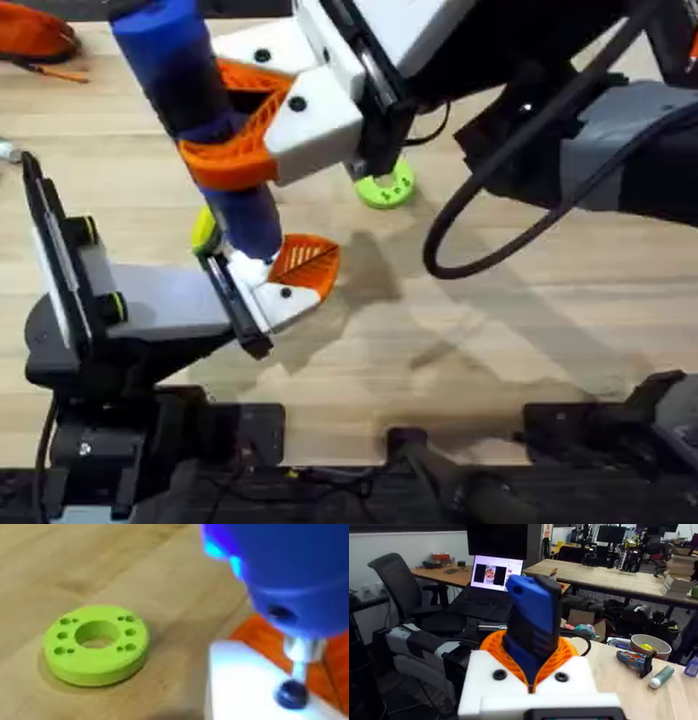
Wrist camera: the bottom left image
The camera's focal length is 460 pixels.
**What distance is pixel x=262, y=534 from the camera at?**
10.9 cm

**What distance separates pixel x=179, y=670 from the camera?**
39.7 cm

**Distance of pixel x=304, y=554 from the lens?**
10.9 cm

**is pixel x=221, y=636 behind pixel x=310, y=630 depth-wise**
Yes

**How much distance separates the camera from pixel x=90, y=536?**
57.5 cm

